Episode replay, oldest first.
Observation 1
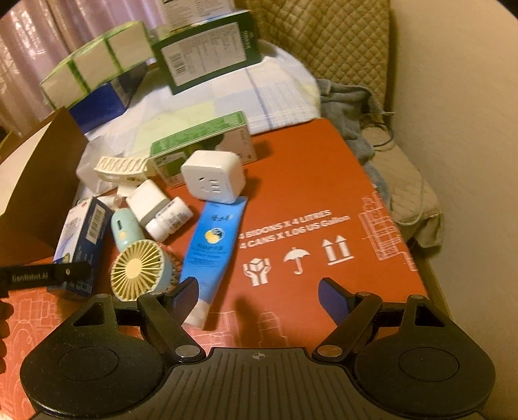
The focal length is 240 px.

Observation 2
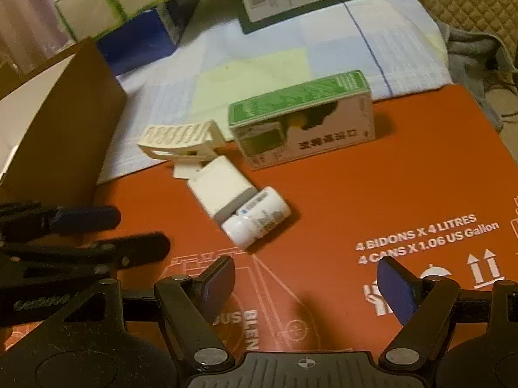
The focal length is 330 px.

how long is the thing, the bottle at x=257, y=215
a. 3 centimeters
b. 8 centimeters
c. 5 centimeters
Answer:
c
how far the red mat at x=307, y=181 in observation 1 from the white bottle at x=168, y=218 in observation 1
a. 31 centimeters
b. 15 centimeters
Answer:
b
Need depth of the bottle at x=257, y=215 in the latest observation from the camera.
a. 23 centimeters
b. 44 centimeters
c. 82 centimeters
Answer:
a
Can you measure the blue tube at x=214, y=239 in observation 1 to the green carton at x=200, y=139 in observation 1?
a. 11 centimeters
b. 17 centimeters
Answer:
a
